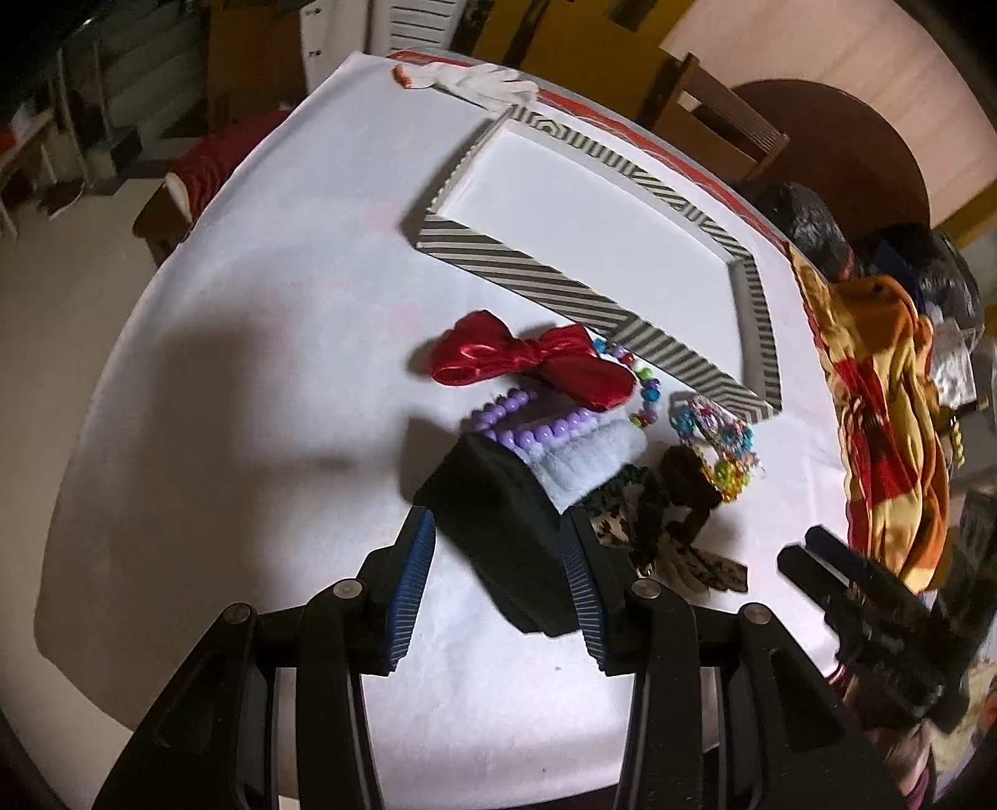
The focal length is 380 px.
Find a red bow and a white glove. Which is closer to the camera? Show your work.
Red bow: at (479, 349), depth ≈ 19.9 cm
White glove: at (503, 91), depth ≈ 35.1 cm
Comparison: 19.9 < 35.1
Closer to the camera: red bow
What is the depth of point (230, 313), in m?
0.178
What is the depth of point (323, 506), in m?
0.170
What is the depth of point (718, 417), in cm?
28.4
